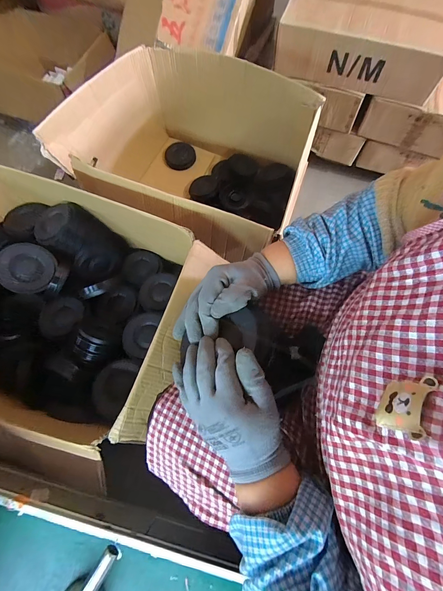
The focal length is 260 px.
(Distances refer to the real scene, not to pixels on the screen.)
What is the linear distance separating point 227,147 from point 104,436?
1.056 metres

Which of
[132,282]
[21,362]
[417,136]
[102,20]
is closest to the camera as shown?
[21,362]

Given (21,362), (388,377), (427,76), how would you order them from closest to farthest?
(388,377)
(21,362)
(427,76)

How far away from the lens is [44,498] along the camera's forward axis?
457mm

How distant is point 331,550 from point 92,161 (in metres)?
1.059

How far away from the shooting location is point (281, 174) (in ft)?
3.261

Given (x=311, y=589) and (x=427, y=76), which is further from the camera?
(x=427, y=76)

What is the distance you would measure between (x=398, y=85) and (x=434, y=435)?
1.419 meters

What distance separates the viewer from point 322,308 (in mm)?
397

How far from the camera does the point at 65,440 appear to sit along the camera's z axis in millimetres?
480

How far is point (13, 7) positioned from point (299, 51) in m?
1.573

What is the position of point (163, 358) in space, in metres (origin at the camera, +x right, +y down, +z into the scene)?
(-0.111, 0.122, 0.531)

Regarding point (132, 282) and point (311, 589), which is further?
point (132, 282)

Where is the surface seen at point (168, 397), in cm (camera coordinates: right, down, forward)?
(-7.3, 14.3, 38.6)

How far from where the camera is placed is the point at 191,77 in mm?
843

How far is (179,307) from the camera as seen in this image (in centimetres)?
54.8

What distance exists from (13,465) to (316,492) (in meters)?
0.644

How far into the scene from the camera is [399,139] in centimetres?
118.3

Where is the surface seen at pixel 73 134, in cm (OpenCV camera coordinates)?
(-43.3, -47.6, 78.8)

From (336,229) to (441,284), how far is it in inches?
6.53

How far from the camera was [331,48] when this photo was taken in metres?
1.017

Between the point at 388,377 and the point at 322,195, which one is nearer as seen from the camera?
the point at 388,377

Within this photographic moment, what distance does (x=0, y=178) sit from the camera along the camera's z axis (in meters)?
0.705
